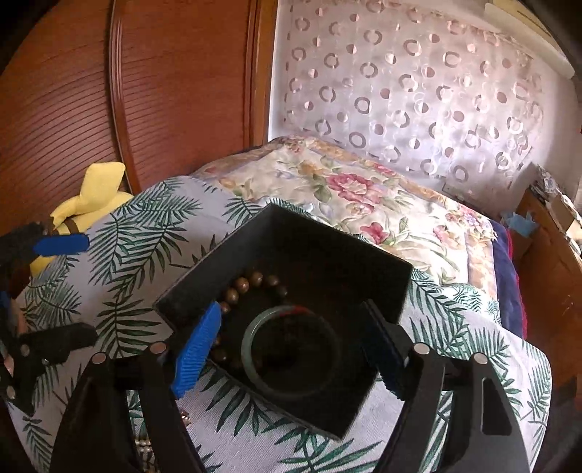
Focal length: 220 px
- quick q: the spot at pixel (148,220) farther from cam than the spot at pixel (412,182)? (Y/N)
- N
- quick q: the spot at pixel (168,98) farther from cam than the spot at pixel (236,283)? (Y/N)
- Y
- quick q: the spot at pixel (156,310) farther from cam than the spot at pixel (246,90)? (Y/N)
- N
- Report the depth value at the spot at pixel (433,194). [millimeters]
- 981 millimetres
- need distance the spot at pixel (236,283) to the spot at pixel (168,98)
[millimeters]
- 883 millimetres
